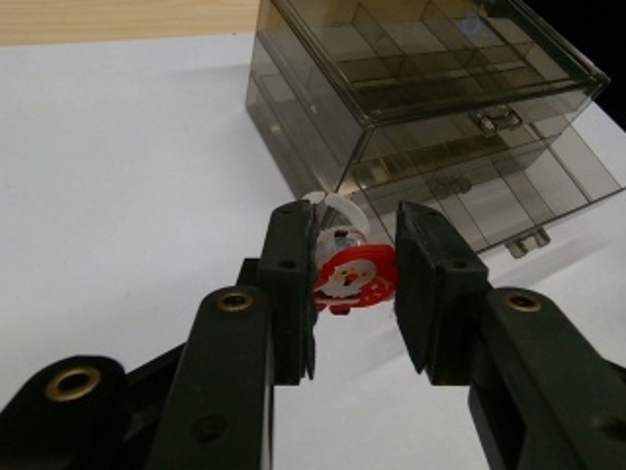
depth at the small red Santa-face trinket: 105 mm
